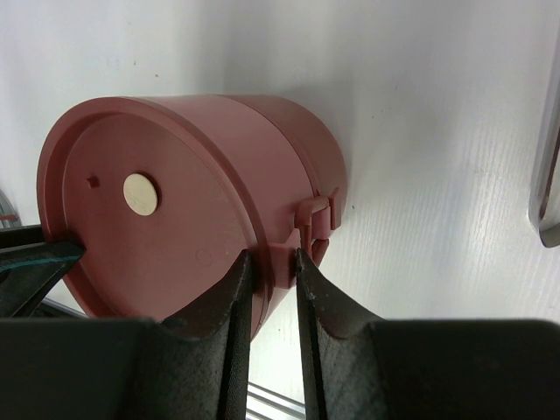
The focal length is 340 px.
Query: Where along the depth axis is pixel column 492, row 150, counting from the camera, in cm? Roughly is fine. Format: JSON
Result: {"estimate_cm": 23}
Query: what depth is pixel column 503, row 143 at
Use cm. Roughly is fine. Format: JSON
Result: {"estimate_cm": 23}
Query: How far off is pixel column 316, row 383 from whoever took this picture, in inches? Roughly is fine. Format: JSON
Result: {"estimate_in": 3}
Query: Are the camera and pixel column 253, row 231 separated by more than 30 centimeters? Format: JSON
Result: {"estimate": false}
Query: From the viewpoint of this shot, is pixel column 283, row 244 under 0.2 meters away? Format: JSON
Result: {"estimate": true}
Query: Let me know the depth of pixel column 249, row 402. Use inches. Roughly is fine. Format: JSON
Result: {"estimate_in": 17}
